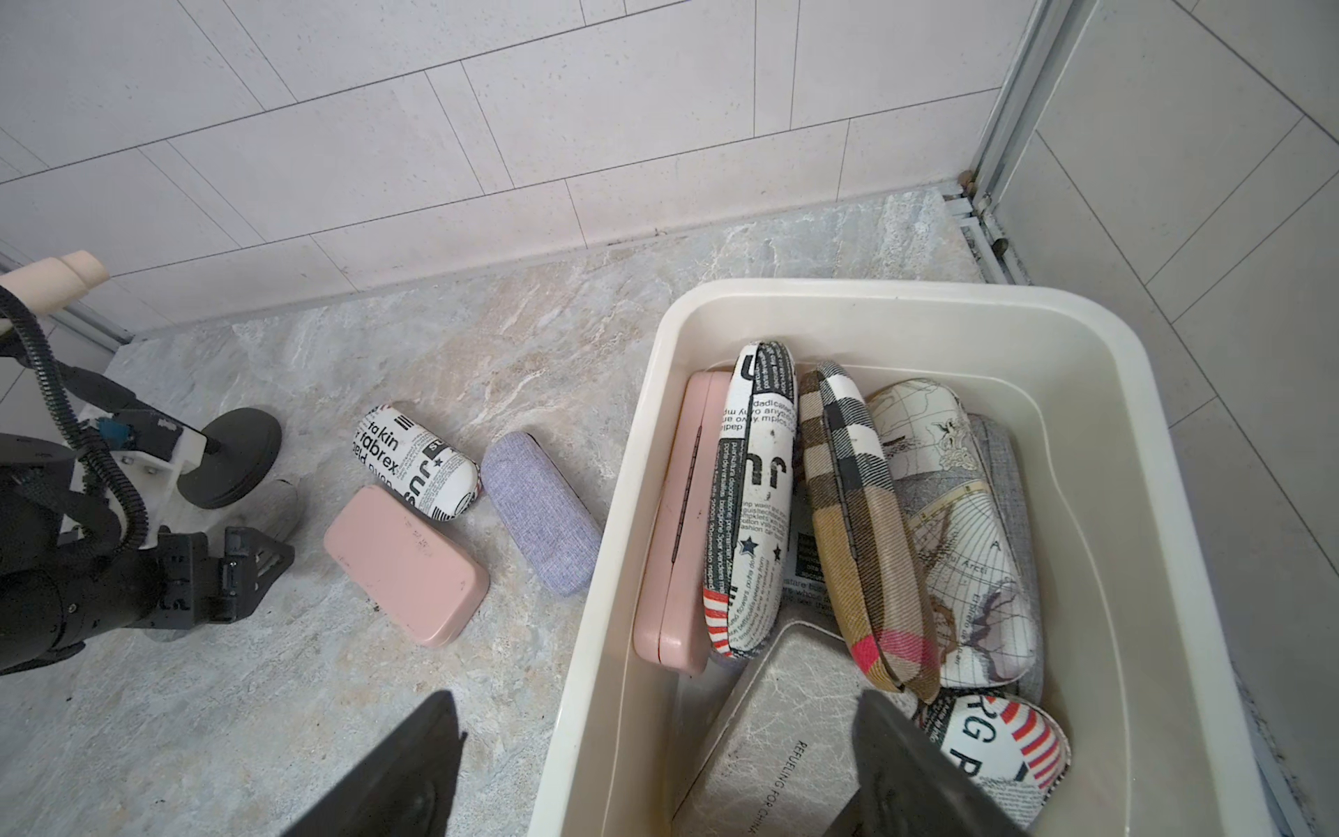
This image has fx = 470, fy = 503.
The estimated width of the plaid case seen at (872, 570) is 4 cm.
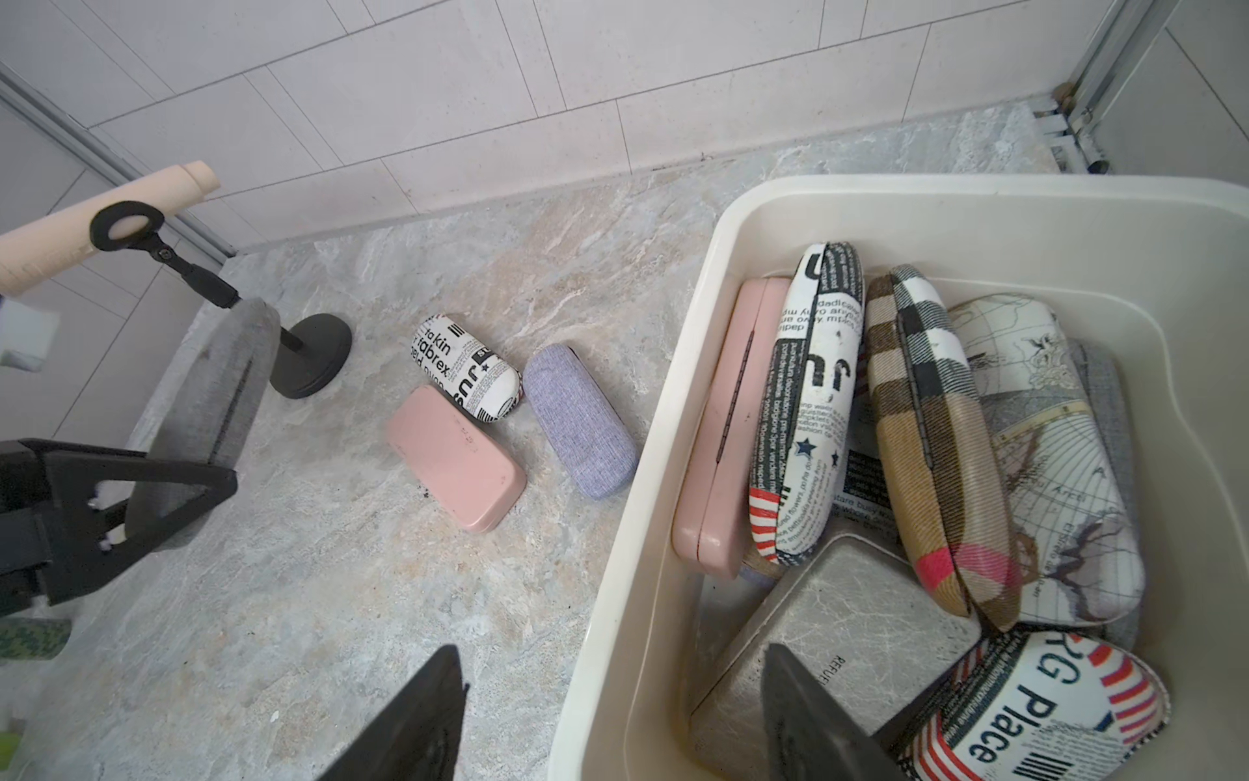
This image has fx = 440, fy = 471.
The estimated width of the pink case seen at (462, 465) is 7 cm.
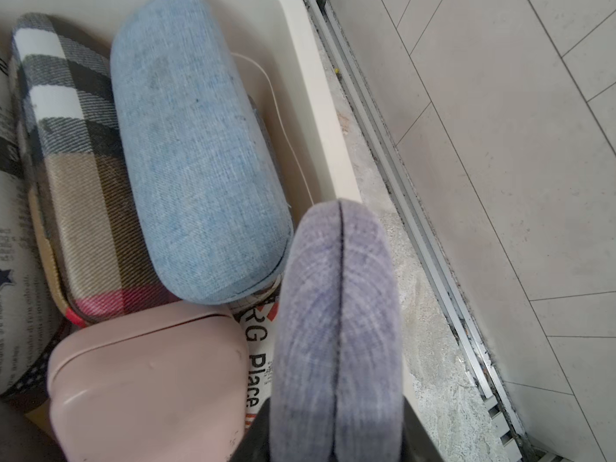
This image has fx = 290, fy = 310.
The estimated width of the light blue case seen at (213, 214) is 6 cm.
